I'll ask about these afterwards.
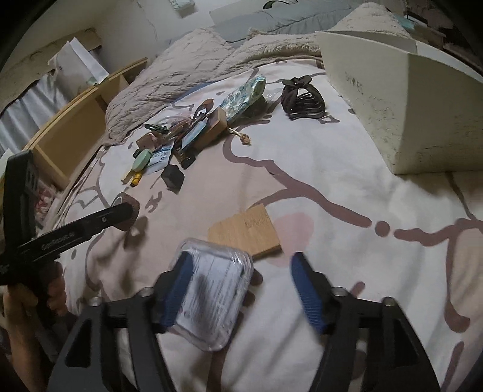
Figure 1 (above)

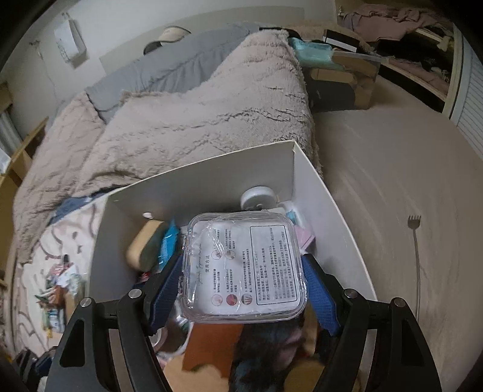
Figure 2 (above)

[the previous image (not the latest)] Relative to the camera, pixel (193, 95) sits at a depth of 464 millimetres.
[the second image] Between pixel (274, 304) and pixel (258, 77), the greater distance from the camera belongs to pixel (258, 77).
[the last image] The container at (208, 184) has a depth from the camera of 236 millimetres.
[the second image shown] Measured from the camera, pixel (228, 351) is 131 millimetres away.
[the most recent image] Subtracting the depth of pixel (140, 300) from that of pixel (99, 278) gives 91 millimetres.
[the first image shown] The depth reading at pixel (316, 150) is 179 millimetres.
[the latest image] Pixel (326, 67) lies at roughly 335 millimetres from the camera.
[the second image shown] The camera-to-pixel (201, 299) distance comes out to 95 millimetres.
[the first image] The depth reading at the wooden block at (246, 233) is 145 millimetres.
